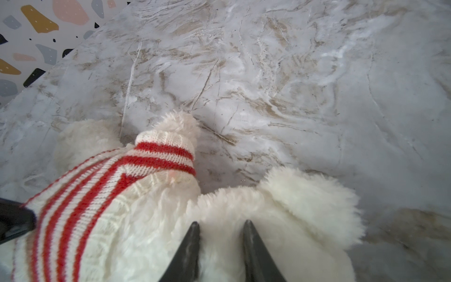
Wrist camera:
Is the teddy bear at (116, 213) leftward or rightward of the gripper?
Left
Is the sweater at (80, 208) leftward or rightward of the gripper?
Left
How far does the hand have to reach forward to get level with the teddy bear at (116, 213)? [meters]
0.008 m
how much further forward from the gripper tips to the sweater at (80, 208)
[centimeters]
1.5 cm
